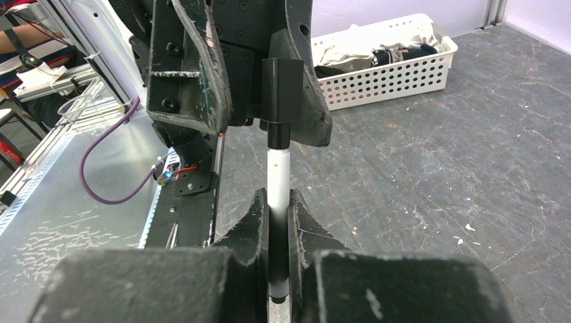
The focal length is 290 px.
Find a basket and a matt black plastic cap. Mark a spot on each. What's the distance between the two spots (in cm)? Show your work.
Basket: at (384, 74), depth ≈ 54.6 cm
Matt black plastic cap: at (281, 87), depth ≈ 10.5 cm
Difference across the image ≈ 23.5 cm
Depth difference = 54.6 − 10.5 = 44.1 cm
Distance = √(difference across the image² + depth difference²) = √(23.5² + 44.1²) = 50.0 cm
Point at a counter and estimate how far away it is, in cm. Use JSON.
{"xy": [438, 167], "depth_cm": 44.3}
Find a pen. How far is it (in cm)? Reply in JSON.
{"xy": [277, 182], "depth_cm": 11.4}
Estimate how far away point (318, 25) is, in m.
0.742
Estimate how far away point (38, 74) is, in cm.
114.8
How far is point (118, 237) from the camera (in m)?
0.500
